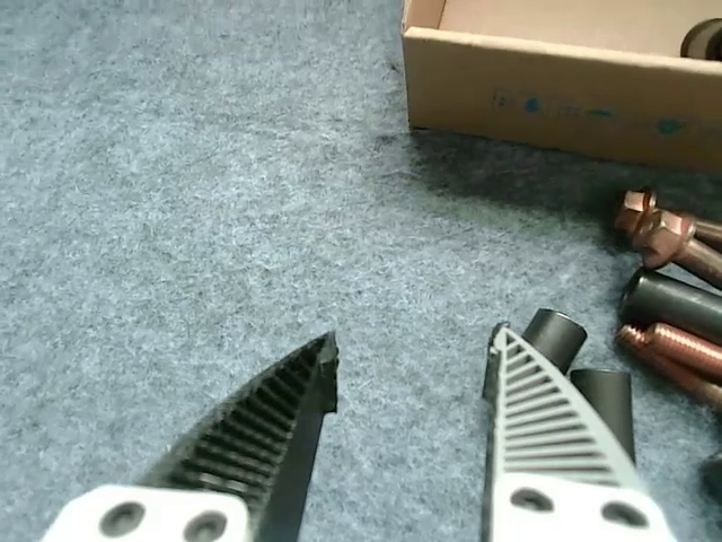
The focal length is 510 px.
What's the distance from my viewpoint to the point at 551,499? roughly 0.075 meters
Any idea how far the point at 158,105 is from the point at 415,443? roughly 0.185 meters
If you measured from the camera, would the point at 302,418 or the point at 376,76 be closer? the point at 302,418
